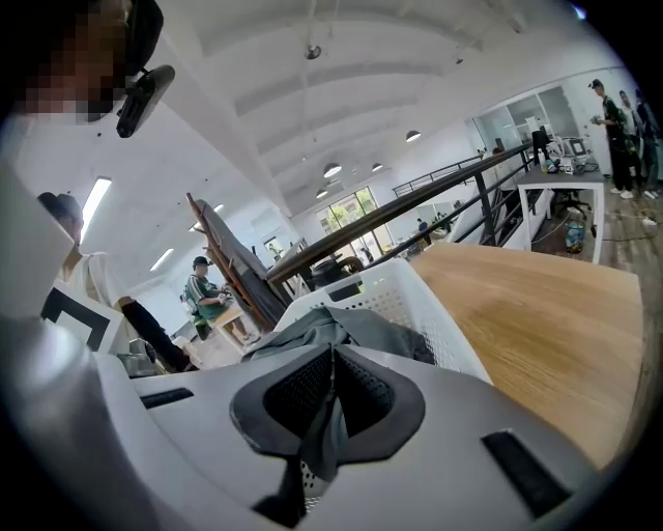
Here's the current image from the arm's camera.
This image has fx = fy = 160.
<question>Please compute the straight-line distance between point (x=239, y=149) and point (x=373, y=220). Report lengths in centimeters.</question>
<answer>152.5 cm</answer>
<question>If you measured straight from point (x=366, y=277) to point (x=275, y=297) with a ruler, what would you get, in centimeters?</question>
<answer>87.6 cm</answer>
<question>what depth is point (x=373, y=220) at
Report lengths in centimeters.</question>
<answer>71.3 cm</answer>
